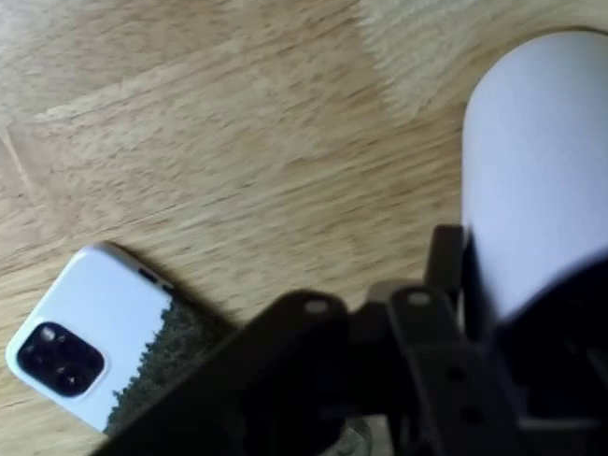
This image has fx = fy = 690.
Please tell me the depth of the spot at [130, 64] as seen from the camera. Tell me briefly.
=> It's roughly 9.9 inches from the lens.
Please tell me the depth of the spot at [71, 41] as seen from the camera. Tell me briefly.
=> Maybe 9.9 inches.
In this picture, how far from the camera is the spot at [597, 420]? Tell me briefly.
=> 4.0 inches, roughly.
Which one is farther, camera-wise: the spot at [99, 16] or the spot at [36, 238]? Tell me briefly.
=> The spot at [36, 238] is farther.
